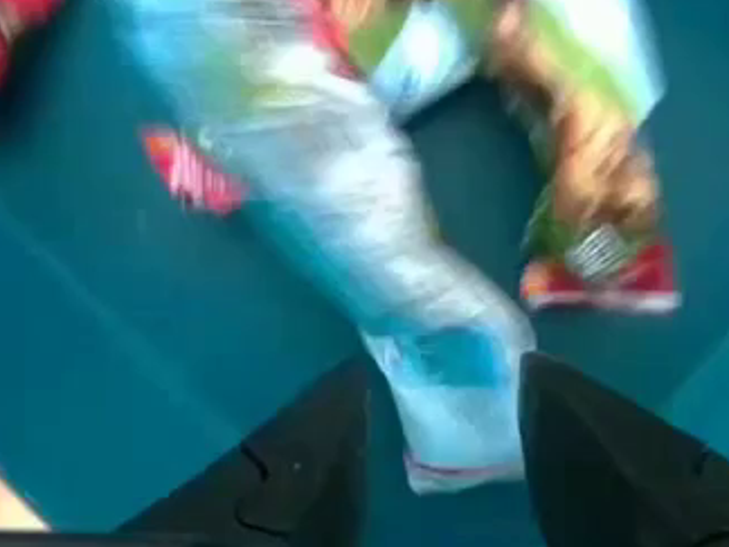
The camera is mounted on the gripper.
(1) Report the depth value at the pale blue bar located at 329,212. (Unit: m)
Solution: 0.134
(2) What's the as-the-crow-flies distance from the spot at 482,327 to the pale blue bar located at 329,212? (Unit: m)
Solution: 0.036
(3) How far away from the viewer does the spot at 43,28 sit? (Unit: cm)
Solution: 17.3
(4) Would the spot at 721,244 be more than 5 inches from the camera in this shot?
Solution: yes
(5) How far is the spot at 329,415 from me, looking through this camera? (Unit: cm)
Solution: 8.4
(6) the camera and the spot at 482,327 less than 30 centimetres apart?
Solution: yes
